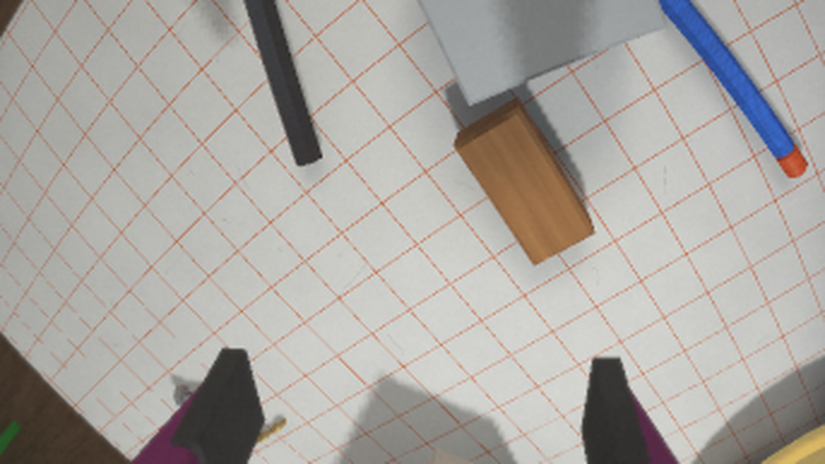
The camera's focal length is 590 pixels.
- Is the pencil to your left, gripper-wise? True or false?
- False
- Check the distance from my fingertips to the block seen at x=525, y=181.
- 0.069 metres
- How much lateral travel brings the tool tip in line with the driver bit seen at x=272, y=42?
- 0.045 metres to the left
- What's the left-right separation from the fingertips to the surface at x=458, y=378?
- 0.004 metres to the right
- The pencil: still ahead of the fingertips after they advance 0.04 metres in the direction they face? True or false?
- True
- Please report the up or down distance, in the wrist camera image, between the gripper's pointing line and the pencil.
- 0.051 metres up
